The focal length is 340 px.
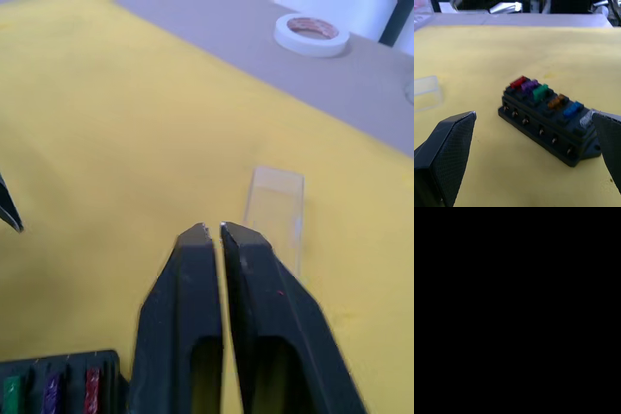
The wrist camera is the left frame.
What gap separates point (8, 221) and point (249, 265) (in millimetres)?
133

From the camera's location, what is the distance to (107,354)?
155mm

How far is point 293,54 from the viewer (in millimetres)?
458

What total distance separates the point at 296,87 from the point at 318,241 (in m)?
0.230

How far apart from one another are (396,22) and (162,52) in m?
0.738

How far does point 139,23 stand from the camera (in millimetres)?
444

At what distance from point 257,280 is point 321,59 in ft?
1.525

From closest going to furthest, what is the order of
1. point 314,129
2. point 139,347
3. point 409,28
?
point 139,347
point 314,129
point 409,28

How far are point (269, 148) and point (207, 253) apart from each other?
0.772 feet

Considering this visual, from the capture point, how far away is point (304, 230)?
9.21 inches

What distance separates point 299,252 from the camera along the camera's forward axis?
0.727 feet

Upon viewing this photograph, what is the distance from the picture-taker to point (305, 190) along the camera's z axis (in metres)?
0.262

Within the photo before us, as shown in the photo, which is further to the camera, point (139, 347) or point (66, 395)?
point (66, 395)

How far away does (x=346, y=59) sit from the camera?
0.468 metres

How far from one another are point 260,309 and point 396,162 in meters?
0.291

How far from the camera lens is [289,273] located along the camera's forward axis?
0.245 ft

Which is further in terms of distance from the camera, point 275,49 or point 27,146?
point 275,49

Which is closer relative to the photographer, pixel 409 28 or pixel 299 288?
pixel 299 288

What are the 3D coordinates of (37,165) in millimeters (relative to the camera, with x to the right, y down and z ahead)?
(-129, -32, 251)

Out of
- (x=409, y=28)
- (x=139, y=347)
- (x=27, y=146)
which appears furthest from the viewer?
(x=409, y=28)

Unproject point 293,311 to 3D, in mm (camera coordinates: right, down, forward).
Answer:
(16, 19, 65)

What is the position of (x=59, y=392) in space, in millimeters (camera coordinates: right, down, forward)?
(-59, 75, 133)

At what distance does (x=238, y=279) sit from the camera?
0.073m
